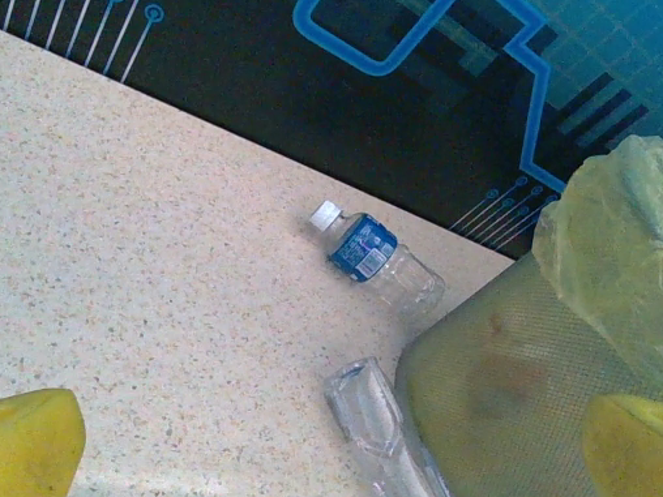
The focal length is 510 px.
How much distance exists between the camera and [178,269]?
1.410 feet

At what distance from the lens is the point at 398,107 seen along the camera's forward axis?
0.594m

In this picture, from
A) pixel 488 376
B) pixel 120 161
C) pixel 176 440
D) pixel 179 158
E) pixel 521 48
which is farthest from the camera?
pixel 521 48

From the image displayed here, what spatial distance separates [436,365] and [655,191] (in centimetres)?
23.3

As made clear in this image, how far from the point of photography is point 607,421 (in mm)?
87

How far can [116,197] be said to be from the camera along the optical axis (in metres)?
0.432

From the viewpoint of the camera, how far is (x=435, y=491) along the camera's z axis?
1.296 feet

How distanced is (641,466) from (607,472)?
0.010 meters

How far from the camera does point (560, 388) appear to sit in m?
0.367

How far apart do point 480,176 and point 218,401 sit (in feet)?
1.580

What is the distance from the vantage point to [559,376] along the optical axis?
36.8cm

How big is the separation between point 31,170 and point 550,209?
1.328 feet

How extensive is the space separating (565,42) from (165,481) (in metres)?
0.572

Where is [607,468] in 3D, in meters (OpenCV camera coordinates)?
(0.047, 0.038, 0.088)

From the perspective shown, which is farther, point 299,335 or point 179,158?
point 179,158

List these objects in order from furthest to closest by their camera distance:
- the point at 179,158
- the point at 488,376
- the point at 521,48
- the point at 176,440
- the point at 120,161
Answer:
the point at 521,48 > the point at 179,158 > the point at 120,161 > the point at 488,376 > the point at 176,440

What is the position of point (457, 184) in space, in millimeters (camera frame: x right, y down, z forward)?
(175, -89, 708)

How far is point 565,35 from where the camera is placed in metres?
0.548

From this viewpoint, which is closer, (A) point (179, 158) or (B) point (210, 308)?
(B) point (210, 308)

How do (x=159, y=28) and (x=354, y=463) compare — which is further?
(x=159, y=28)

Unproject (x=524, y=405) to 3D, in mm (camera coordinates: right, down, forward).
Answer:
(146, 118, 390)

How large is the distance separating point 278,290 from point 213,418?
147 mm

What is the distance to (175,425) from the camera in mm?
355
